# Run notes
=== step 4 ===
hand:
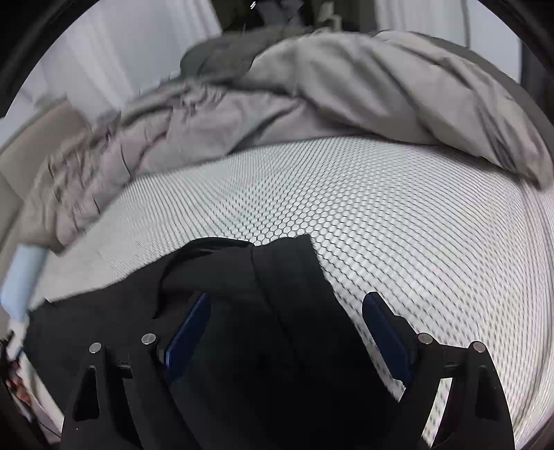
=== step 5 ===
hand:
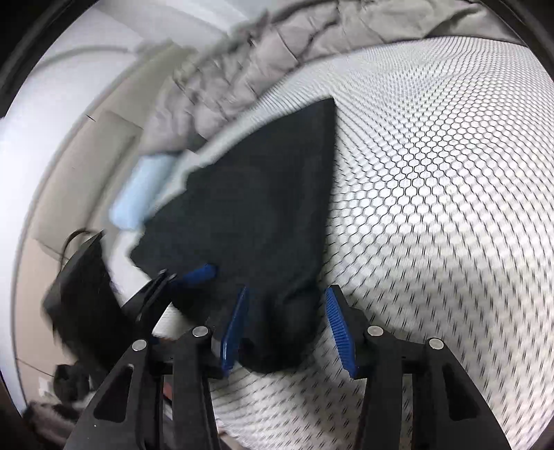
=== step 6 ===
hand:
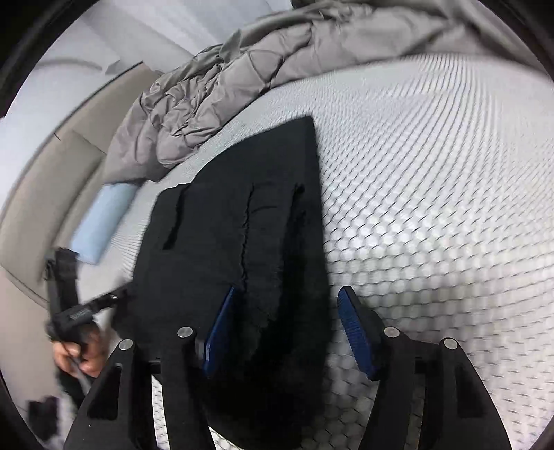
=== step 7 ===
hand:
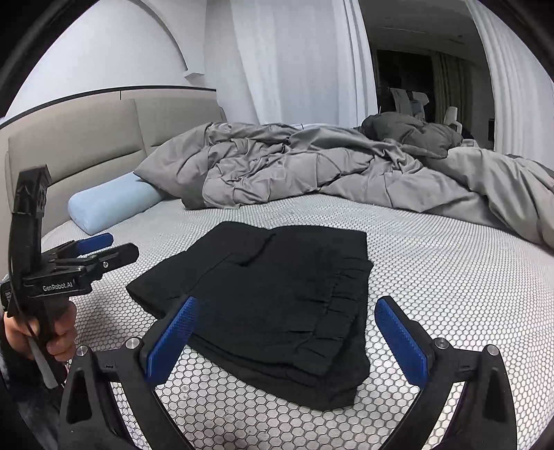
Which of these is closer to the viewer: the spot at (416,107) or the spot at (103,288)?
Comparing the spot at (416,107) with the spot at (103,288), the nearer to the camera is the spot at (103,288).

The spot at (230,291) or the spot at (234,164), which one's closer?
In this photo, of the spot at (234,164) and the spot at (230,291), the one closer to the camera is the spot at (230,291).

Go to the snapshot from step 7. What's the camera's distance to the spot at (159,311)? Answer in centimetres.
The range from the camera to the spot at (159,311) is 23.1 cm.

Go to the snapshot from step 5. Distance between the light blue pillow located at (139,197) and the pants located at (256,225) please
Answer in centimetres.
The segment joining the light blue pillow located at (139,197) and the pants located at (256,225) has a length of 82.6 cm.

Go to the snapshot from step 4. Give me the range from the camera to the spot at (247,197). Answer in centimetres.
Measured from the camera, the spot at (247,197) is 32.1 cm away.

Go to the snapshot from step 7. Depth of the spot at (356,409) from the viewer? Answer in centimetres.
In camera coordinates, the spot at (356,409) has a depth of 13.5 cm.

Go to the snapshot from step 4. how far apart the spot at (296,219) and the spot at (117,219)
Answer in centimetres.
As the crow flies, the spot at (296,219) to the spot at (117,219) is 46.1 cm.

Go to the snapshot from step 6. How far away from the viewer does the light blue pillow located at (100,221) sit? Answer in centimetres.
By my estimate, the light blue pillow located at (100,221) is 63.1 cm from the camera.

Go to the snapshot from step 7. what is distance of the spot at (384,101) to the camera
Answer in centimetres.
Seen from the camera, the spot at (384,101) lies at a depth of 292.9 cm.

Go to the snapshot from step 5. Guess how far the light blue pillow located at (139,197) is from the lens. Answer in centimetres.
Seen from the camera, the light blue pillow located at (139,197) lies at a depth of 76.0 cm.

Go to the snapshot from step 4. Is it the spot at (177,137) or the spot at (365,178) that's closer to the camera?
The spot at (177,137) and the spot at (365,178) differ in depth, and the closer of them is the spot at (365,178).

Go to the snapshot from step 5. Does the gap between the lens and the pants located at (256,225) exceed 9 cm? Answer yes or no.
yes

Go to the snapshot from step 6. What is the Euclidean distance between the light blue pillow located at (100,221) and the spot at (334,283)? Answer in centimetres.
The actual distance between the light blue pillow located at (100,221) and the spot at (334,283) is close to 92.0 cm.

